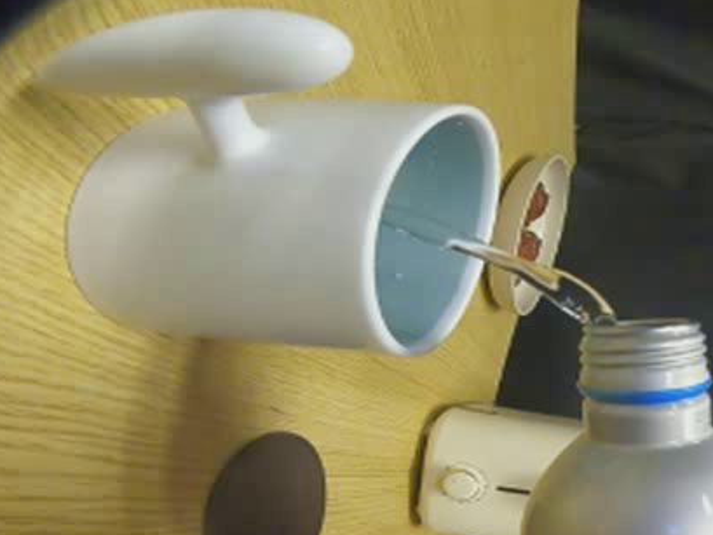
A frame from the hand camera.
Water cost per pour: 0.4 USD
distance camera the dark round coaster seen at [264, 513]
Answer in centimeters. ~23.3 centimetres
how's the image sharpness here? Soft and slightly blurry
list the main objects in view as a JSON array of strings ["white mug", "silver bottle", "dark round coaster", "cream appliance with a knob", "small dish with reddish-brown pieces", "wooden table"]
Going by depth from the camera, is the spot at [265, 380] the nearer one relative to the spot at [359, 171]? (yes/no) no
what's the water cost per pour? The water cost per pour is 0.4 USD.
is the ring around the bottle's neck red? No, the ring around the bottle's neck is blue.
